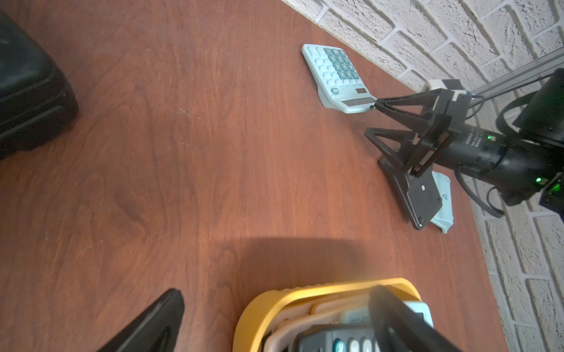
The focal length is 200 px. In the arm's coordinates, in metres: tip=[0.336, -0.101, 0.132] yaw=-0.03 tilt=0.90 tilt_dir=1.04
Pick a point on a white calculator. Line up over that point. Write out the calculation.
White calculator: pixel (343, 93)
Spot straight below the gripper: (212, 267)
Gap right in the picture ≈ 0.195 m
Gap up in the picture ≈ 0.258 m
Picture right, in the arm's axes = (cos(yaw), sin(yaw)) = (cos(-0.03), sin(-0.03)) = (1.000, -0.030)
Picture up, in the arm's axes = (-sin(yaw), cos(yaw)) = (0.030, 1.000)
Move = gap right × picture right + gap up × picture up = 0.195 × (1.000, -0.030) + 0.258 × (0.030, 1.000) = (0.203, 0.252) m
New position = tip + move = (0.336, -0.101) + (0.203, 0.252) = (0.539, 0.151) m
Distance to move = √(0.203² + 0.252²) = 0.324 m
Lined up before moving (within 0.02 m)? 0.324 ≥ 0.02, so no
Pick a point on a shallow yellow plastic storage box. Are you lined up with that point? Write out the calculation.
Shallow yellow plastic storage box: pixel (400, 287)
Spot straight below the gripper: (212, 267)
Gap right in the picture ≈ 0.213 m
Gap up in the picture ≈ -0.028 m
Picture right, in the arm's axes = (cos(yaw), sin(yaw)) = (cos(-0.03), sin(-0.03)) = (1.000, -0.030)
Picture up, in the arm's axes = (-sin(yaw), cos(yaw)) = (0.030, 1.000)
Move = gap right × picture right + gap up × picture up = 0.213 × (1.000, -0.030) + (-0.028) × (0.030, 1.000) = (0.212, -0.034) m
New position = tip + move = (0.336, -0.101) + (0.212, -0.034) = (0.548, -0.135) m
Distance to move = √(0.212² + (-0.034)²) = 0.215 m
Lined up (within 0.02 m)? 0.215 ≥ 0.02, so no
